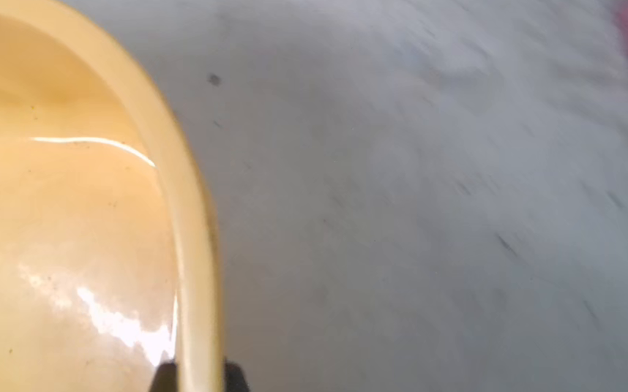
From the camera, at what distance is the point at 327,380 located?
19.9cm

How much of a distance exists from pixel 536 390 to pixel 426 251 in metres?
0.053

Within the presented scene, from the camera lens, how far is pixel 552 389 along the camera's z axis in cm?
20.5

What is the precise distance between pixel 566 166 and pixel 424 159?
0.052 metres

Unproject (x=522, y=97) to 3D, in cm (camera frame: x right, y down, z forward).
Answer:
(8.2, -4.0, 22.5)

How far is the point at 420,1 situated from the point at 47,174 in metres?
0.176

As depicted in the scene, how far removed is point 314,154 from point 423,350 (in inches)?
3.07

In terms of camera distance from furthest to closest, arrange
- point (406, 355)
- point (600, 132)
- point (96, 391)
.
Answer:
point (600, 132) → point (406, 355) → point (96, 391)

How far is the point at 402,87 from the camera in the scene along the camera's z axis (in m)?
0.223

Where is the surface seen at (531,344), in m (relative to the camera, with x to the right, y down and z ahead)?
(0.073, 0.046, 0.208)

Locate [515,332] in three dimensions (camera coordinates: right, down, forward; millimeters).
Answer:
(68, 43, 208)

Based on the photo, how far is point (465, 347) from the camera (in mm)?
205

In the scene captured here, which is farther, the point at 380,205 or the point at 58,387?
the point at 380,205

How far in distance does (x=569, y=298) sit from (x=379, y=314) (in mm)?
67

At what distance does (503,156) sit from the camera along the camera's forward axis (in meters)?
0.220

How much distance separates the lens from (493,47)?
0.229 metres

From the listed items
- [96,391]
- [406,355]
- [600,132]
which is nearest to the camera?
[96,391]

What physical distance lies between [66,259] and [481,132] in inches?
6.59

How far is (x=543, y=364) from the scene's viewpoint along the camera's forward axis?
20.7cm

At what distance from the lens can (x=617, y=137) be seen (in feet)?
0.738

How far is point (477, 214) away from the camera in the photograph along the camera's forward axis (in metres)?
0.215

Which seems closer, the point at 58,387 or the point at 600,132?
the point at 58,387
